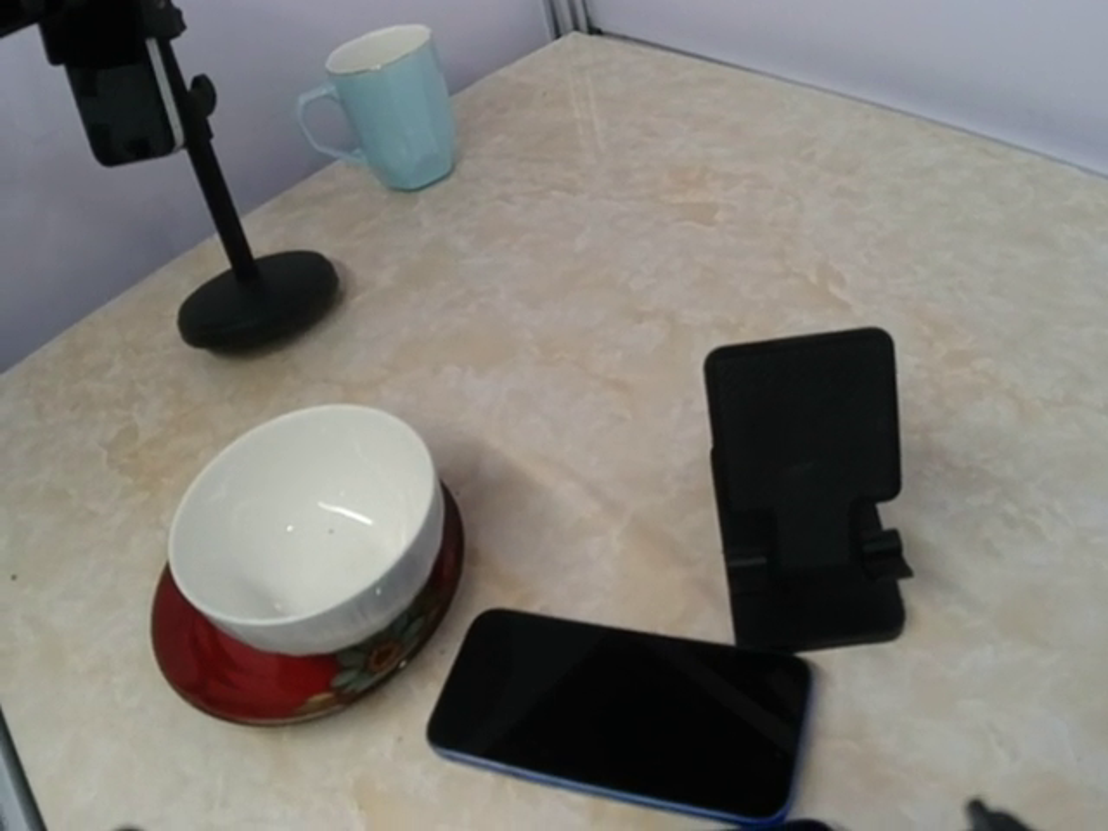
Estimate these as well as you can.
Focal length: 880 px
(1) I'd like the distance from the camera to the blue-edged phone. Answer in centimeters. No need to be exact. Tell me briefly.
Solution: The range from the camera to the blue-edged phone is 33 cm.
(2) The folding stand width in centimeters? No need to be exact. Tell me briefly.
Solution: Edge to edge, the folding stand spans 7 cm.
